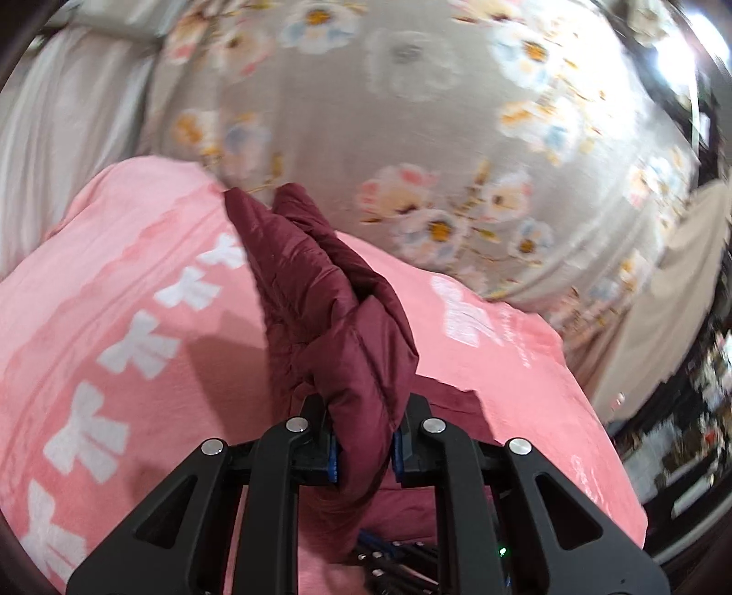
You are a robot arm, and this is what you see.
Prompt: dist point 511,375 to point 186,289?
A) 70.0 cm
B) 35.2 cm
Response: A

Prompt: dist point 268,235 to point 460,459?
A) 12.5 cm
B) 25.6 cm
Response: A

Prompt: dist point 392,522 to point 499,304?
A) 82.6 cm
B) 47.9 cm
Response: A

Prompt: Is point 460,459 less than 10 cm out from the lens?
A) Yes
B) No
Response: A

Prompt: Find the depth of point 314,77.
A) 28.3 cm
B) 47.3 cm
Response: B

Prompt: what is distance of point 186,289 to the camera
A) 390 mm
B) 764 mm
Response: A

